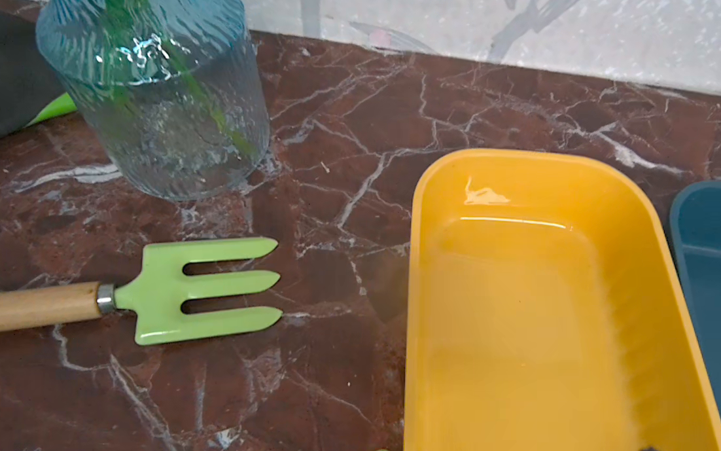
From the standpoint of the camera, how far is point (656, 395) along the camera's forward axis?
0.253 meters

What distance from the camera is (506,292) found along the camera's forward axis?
31.9 cm

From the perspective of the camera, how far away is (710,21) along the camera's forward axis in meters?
0.417

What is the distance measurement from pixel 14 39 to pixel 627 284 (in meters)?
0.538

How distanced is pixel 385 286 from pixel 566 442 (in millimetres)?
154

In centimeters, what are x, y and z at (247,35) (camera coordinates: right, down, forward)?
(-7.6, -12.3, 31.6)

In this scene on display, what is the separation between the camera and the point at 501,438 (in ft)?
0.884

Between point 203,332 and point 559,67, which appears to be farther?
point 559,67

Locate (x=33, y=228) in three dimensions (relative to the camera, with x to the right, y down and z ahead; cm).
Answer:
(-23.7, 0.2, 35.2)

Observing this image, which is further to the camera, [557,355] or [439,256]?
[439,256]

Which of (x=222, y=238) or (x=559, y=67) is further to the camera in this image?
(x=559, y=67)

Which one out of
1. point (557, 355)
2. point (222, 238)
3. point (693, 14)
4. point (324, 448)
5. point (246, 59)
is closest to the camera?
point (324, 448)

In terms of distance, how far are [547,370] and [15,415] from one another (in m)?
0.332

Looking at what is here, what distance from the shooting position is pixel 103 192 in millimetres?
369

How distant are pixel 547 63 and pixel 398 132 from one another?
0.210 metres

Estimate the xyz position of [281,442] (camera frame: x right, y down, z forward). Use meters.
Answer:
(-0.046, 0.124, 0.275)

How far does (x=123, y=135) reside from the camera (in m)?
0.308

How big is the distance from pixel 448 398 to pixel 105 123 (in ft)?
0.909

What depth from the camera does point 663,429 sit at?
9.62 inches

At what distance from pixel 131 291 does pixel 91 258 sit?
5.5 cm

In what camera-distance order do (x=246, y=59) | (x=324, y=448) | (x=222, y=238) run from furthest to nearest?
(x=222, y=238) → (x=246, y=59) → (x=324, y=448)

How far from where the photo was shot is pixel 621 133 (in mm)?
407

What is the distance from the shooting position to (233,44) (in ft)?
0.981
